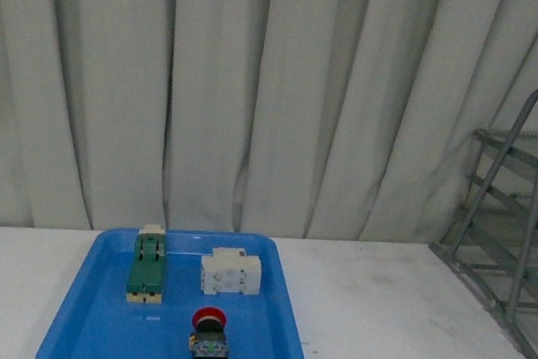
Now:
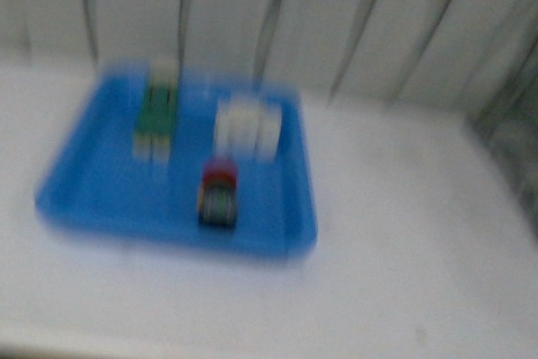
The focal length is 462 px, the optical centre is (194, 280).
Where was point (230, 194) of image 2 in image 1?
[220, 341]
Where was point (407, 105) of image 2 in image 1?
[373, 240]
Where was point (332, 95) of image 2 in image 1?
[305, 238]
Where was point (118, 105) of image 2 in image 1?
[111, 266]
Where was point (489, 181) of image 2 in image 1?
[462, 302]
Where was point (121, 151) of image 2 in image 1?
[116, 308]
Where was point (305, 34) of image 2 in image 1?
[273, 191]
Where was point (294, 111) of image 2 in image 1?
[271, 257]
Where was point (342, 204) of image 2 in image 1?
[328, 338]
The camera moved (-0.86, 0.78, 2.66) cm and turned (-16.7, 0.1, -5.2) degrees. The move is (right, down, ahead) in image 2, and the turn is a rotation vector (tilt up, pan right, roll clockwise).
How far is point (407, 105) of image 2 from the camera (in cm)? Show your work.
Match in image 1: (373, 240)
Lens distortion: small
Corrected for the turn = (373, 240) rotated by (16.7, -0.1, 5.2) degrees = (393, 115)
Shift in x = 393 - 407 = -14 px
Pixels from centre = 393 - 194 = 199 px
Depth = (focal length × move right - pixels from centre × move ahead) / shift = (462 × (-0.86) - 199 × 2.66) / (-14) = (-397.32 - 529.34) / (-14) = -926.66 / (-14) = 66.2 cm
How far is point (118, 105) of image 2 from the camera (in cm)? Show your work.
Match in image 1: (111, 266)
Lens distortion: small
Corrected for the turn = (111, 266) rotated by (16.7, -0.1, 5.2) degrees = (114, 118)
Shift in y = 118 - 105 = 13 px
Pixels from centre = 118 - 280 = -162 px
Depth = (focal length × move down - pixels from centre × move ahead) / shift = (462 × 0.78 - (-162) × 2.66) / 13 = (360.36 - (-430.92)) / 13 = 791.28 / 13 = 60.9 cm
